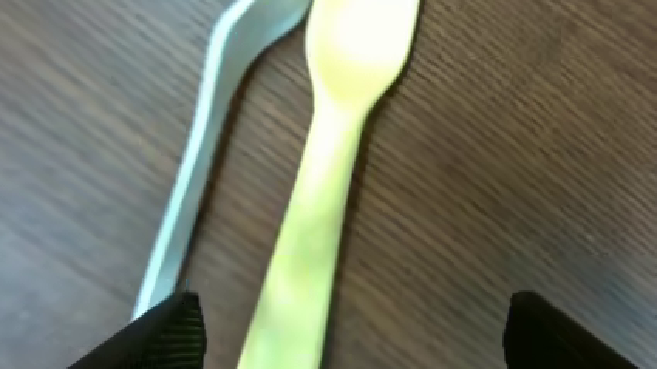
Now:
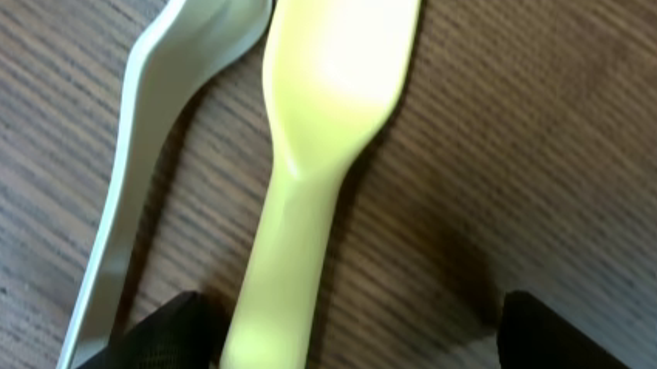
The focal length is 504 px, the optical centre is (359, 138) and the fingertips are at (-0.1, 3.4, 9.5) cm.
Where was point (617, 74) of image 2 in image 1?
[569, 44]
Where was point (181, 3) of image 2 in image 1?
out of view
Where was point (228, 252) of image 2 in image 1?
[277, 180]
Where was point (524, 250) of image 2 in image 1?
[501, 179]
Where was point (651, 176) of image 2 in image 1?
[596, 123]
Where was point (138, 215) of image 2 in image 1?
[210, 152]
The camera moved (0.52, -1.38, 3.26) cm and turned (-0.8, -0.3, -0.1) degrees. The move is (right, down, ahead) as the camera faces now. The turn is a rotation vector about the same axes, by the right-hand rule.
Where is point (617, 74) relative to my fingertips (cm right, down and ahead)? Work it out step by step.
Same point in image 1: (569, 44)
Lens distortion: small
Without the rotation = (569, 44) rotated by (0.8, 0.3, 0.1) degrees = (573, 37)
Parallax in x = 573 - 617 = -44 px
Pixels from centre = 573 - 359 = 214 px
Depth = (focal length * move right - pixels from centre * move ahead) / parallax = (504 * 0.52 - 214 * 3.26) / (-44) = (262.08 - 697.64) / (-44) = -435.56 / (-44) = 9.9 cm
Right of the camera = (x - centre x) * depth / focal length = (617 - 359) * 9.9 / 504 = 5.1 cm
Down from the camera = (y - centre y) * depth / focal length = (74 - 138) * 9.9 / 504 = -1.3 cm
From the fingertips = (right, down, depth) - fingertips = (5.1, -1.3, 9.9) - (-0.1, 3.4, 9.5) = (5.2, -4.7, 0.4) cm
Between the fingers? no
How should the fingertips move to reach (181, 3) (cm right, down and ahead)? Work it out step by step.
Same point in image 1: out of view, so can't triangulate
Depth ≈ 8.9 cm
Right of the camera = (x - centre x) * depth / focal length = (181 - 359) * 8.9 / 504 = -3.1 cm
Down from the camera = (y - centre y) * depth / focal length = (3 - 138) * 8.9 / 504 = -2.4 cm
From the fingertips = (right, down, depth) - fingertips = (-3.1, -2.4, 8.9) - (-0.1, 3.4, 9.5) = (-3.0, -5.8, -0.6) cm
Between the fingers? no
